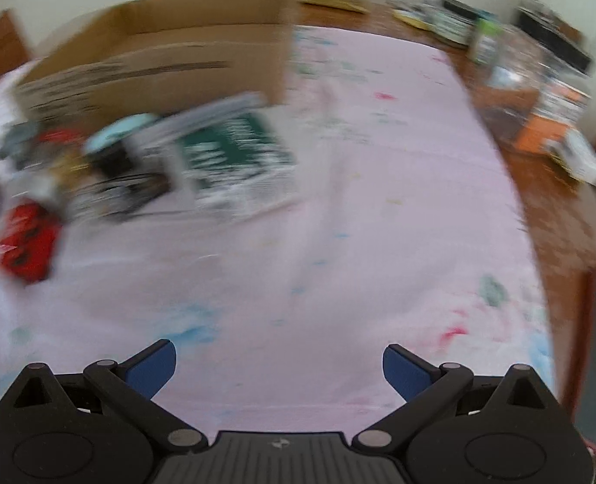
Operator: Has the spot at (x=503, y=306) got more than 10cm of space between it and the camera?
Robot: Yes.
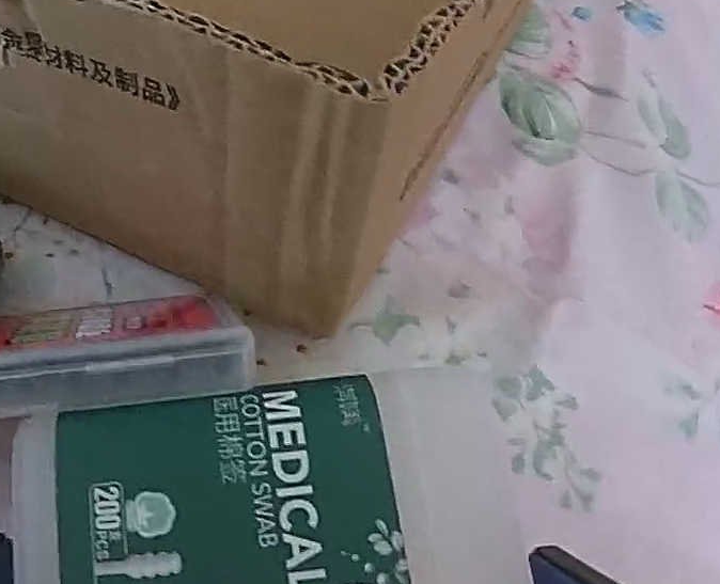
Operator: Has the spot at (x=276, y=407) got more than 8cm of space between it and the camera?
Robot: Yes.
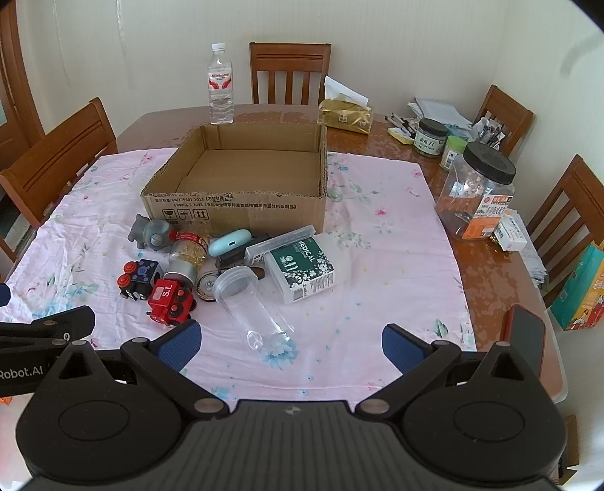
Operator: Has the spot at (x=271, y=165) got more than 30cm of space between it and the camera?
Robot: Yes.
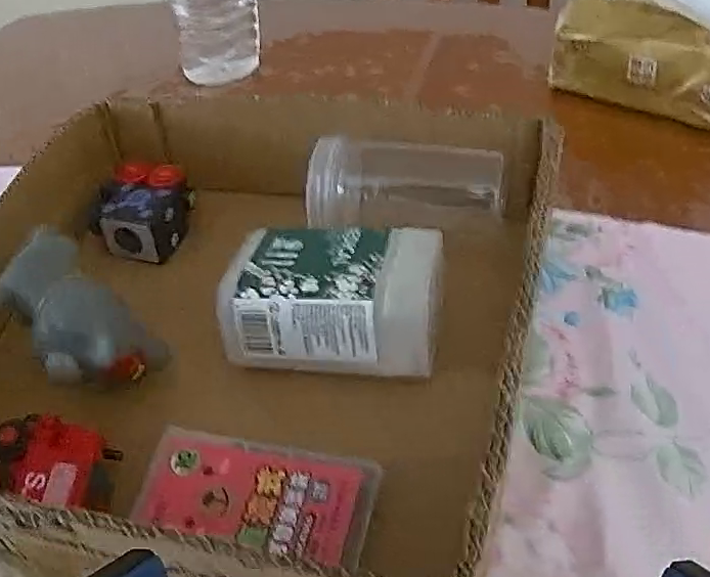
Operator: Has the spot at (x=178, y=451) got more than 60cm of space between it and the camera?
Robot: No.
